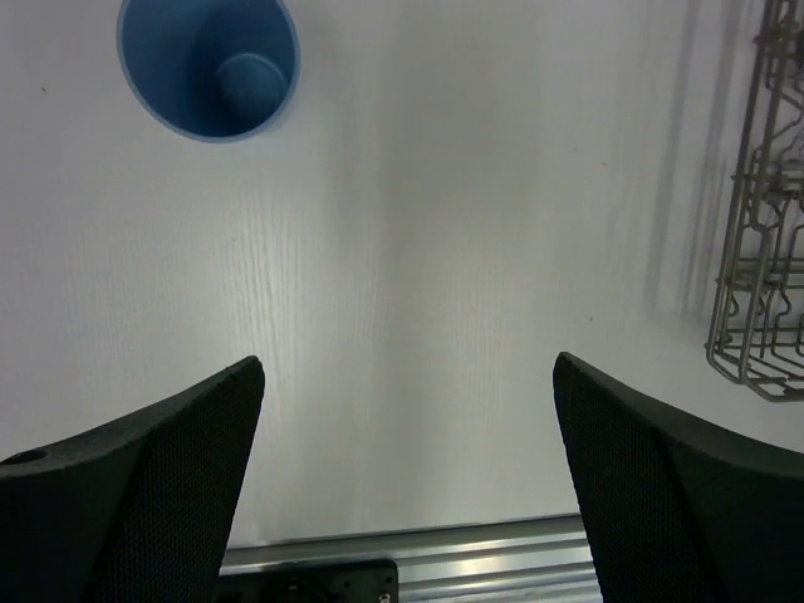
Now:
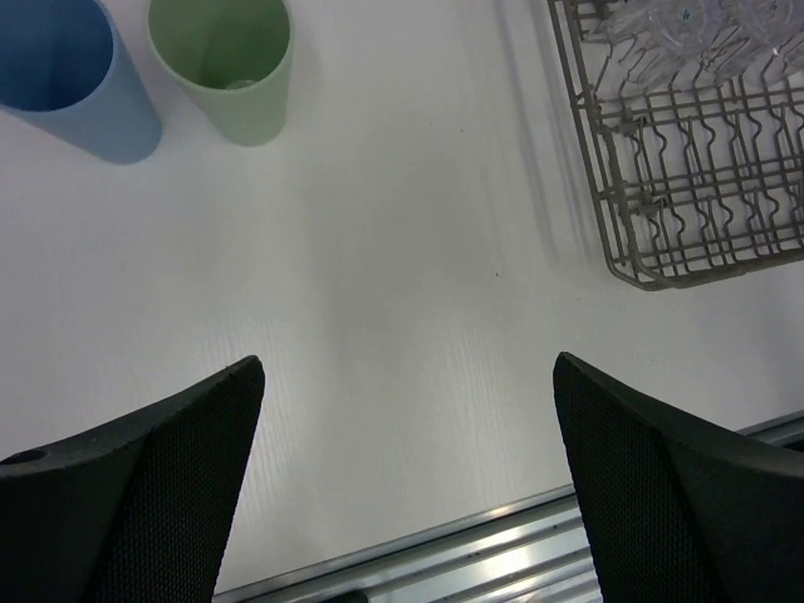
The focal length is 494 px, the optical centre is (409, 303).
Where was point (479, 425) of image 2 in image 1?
[530, 449]
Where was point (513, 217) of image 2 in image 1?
[625, 266]
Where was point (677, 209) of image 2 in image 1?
[788, 291]
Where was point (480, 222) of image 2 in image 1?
[592, 265]
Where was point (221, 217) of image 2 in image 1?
[339, 209]
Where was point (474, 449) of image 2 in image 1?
[519, 468]
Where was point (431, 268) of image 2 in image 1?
[531, 300]
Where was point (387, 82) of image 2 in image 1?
[545, 92]
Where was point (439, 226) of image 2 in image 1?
[551, 261]
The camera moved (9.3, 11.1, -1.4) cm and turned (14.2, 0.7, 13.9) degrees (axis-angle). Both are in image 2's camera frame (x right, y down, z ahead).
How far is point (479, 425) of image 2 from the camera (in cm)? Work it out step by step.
Match in image 1: (530, 449)
Lens distortion: small
Corrected for the turn = (530, 449) rotated by (-14.2, -0.7, -13.9) degrees = (586, 556)
Parallax in y = 556 − 425 = 131 px
Pixels from centre = 556 − 303 = 253 px
Depth = (focal length × move down − pixels from centre × move ahead) / parallax = (494 × 11.1 − 253 × (-1.4)) / 131 = (5483.4 − (-354.2)) / 131 = 5837.6 / 131 = 44.6 cm
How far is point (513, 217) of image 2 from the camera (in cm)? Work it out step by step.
Match in image 1: (625, 266)
Lens distortion: small
Corrected for the turn = (625, 266) rotated by (-14.2, -0.7, -13.9) degrees = (617, 338)
Parallax in y = 338 − 217 = 121 px
Pixels from centre = 338 − 303 = 35 px
Depth = (focal length × move down − pixels from centre × move ahead) / parallax = (494 × 11.1 − 35 × (-1.4)) / 121 = (5483.4 − (-49)) / 121 = 5532.4 / 121 = 45.7 cm
